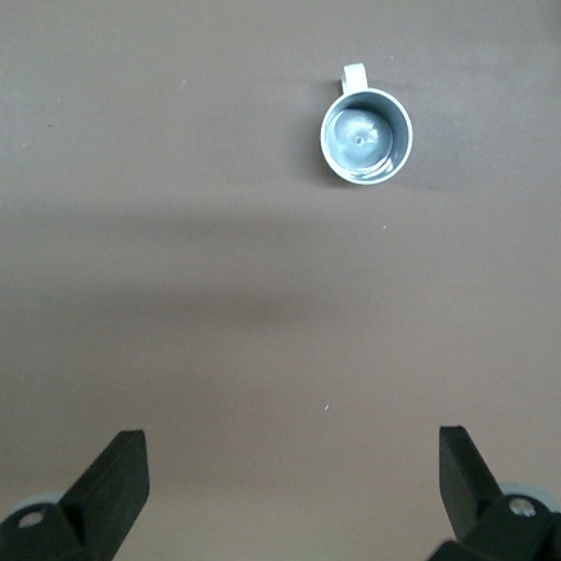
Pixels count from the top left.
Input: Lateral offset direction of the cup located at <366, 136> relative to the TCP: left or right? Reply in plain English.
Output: To grasp the cup located at <366, 136>, the jaws have to slide right.
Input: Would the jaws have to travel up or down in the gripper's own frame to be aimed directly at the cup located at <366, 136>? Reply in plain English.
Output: To aim directly at the cup located at <366, 136>, the end effector must shift, in its own frame, up.
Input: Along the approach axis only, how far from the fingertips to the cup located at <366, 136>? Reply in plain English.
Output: The approach-axis offset between the TCP and the cup located at <366, 136> is 15.1 inches.
